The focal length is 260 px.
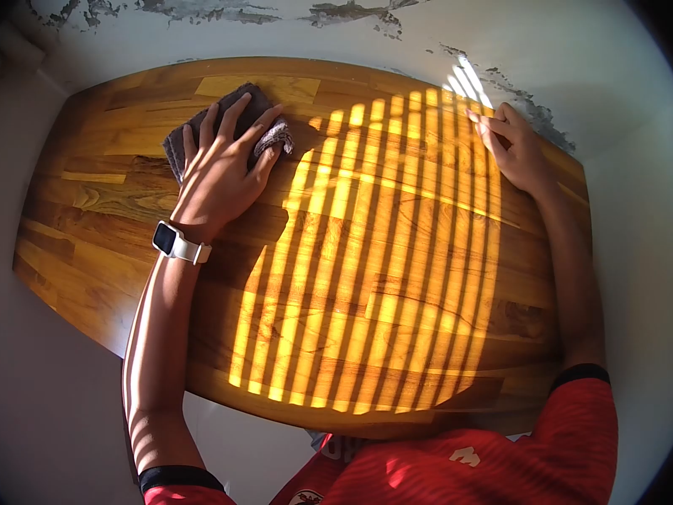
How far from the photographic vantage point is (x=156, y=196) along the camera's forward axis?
0.278m

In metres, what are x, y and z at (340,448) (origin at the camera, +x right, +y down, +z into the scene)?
(0.009, 0.262, 0.277)

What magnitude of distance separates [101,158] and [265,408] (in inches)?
18.53

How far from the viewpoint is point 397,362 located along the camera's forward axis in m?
0.264

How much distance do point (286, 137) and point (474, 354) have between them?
0.333m

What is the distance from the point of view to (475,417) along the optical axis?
25.9cm

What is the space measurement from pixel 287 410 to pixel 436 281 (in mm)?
225

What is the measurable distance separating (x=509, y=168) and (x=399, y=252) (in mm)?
196

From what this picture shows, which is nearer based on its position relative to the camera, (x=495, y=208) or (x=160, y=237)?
(x=160, y=237)

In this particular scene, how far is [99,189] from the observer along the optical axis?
27.6 centimetres

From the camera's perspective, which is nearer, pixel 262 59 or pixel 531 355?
pixel 531 355

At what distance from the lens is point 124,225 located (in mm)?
272

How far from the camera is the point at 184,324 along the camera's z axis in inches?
9.12

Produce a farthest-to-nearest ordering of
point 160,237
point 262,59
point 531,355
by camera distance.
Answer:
point 262,59 → point 531,355 → point 160,237

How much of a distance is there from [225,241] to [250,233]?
3.2 centimetres

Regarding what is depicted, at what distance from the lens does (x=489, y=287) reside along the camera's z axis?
278 millimetres

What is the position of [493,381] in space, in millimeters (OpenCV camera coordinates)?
(207, 163, 261)

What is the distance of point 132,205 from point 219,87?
21.3 cm

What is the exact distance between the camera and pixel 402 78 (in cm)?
31.4

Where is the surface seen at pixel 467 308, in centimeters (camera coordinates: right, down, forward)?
(15.5, 6.4, 27.3)

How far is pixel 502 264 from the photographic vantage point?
28.4cm

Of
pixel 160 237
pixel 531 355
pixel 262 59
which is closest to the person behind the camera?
pixel 160 237

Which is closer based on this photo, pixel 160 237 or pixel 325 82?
pixel 160 237
